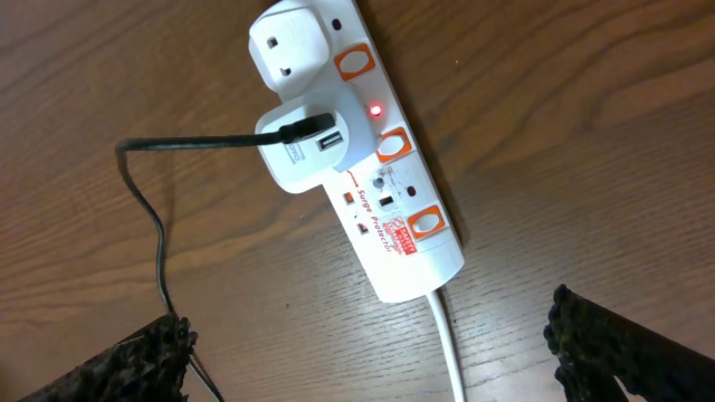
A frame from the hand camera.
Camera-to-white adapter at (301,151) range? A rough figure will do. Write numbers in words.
eight inches
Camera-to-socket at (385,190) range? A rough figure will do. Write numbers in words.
nine inches
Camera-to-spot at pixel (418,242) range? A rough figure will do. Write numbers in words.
nine inches
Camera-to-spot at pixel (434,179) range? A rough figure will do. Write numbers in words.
ten inches
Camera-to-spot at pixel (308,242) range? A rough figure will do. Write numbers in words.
eleven inches
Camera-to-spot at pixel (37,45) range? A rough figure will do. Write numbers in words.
twelve inches
